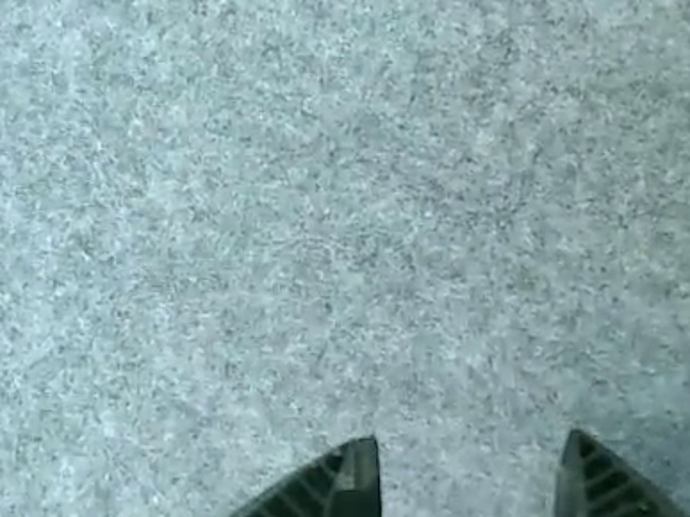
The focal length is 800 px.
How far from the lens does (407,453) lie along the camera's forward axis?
0.192 metres

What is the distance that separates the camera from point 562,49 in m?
0.204

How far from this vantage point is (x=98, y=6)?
0.247 metres

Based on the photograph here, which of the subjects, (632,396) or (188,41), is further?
(188,41)

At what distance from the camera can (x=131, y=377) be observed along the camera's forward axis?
0.217 meters

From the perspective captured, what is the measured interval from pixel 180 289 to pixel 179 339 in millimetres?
13

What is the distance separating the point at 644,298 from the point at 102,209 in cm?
14.6

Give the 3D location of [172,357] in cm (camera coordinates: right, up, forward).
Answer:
(-4.5, -2.6, 21.5)

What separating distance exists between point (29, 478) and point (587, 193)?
6.38 inches

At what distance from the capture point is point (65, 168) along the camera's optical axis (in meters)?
0.237

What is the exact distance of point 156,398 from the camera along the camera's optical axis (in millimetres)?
214

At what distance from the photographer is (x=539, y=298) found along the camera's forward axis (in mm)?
191

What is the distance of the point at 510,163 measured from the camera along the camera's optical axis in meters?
0.201

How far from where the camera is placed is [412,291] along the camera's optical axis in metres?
0.201

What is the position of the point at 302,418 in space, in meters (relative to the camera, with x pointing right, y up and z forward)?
(-0.011, -0.040, 0.201)

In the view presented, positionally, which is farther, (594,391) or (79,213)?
(79,213)

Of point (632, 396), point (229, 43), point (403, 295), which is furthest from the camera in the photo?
point (229, 43)

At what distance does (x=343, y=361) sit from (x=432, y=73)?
78 millimetres

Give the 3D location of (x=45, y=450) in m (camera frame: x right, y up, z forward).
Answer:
(-0.079, -0.051, 0.219)

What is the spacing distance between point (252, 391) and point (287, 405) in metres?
0.010

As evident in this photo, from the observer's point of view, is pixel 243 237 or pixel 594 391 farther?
pixel 243 237

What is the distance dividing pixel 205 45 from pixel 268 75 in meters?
0.021

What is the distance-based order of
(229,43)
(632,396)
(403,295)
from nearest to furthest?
(632,396), (403,295), (229,43)
